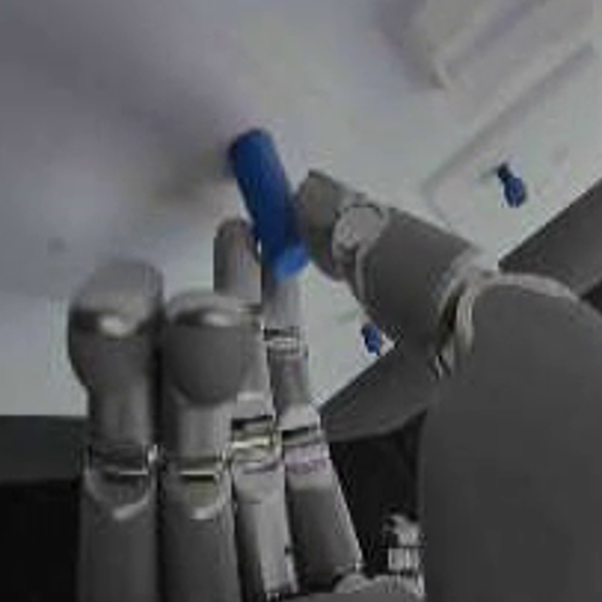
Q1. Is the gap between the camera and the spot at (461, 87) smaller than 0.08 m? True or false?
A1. false

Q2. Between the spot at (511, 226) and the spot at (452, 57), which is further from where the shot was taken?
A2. the spot at (511, 226)

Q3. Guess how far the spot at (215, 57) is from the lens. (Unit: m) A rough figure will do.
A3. 0.12 m

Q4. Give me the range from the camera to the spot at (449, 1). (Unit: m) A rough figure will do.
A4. 0.13 m

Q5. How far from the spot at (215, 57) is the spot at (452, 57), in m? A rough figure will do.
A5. 0.09 m

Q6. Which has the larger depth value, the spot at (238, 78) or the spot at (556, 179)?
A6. the spot at (556, 179)

